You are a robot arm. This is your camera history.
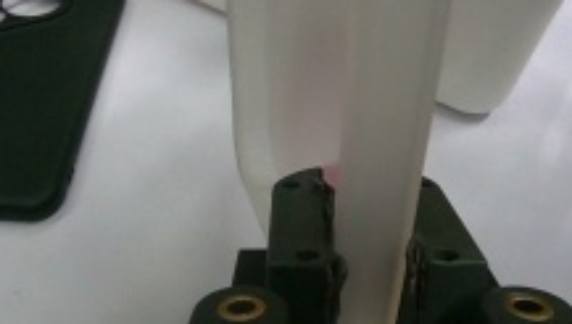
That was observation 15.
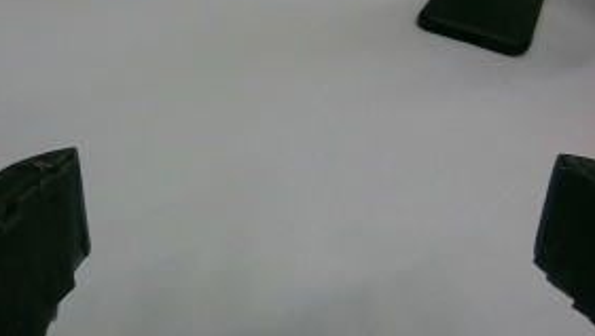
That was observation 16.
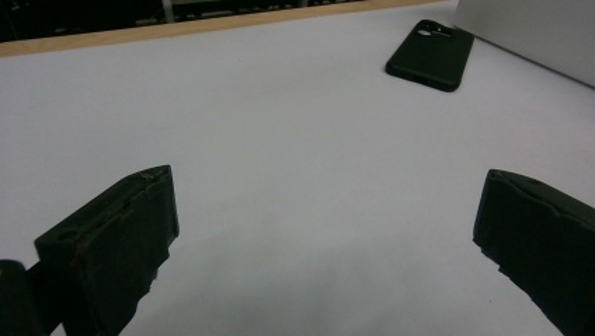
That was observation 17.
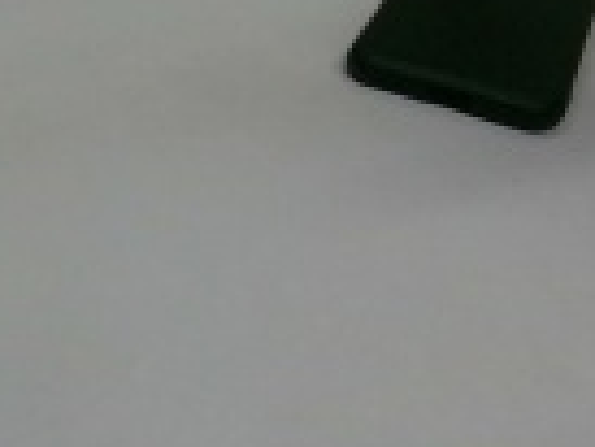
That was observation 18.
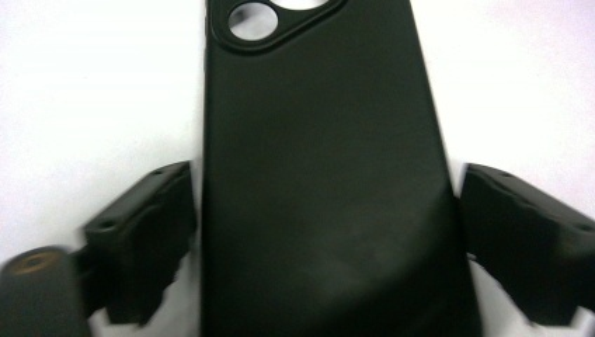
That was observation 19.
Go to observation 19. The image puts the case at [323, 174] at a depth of 88 millimetres.
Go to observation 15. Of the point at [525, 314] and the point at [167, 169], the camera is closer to the point at [525, 314].
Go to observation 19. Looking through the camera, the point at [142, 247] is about 64 millimetres away.
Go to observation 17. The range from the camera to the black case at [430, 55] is 339 millimetres.
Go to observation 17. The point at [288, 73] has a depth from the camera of 308 millimetres.
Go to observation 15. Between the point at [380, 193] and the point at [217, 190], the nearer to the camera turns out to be the point at [380, 193].
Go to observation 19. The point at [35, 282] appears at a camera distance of 52 millimetres.
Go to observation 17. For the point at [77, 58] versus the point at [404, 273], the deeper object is the point at [77, 58].
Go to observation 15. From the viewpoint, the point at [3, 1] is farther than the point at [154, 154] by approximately 50 millimetres.
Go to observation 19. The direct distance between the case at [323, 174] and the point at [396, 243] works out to 28 millimetres.
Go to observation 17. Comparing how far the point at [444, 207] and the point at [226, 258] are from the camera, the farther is the point at [444, 207].
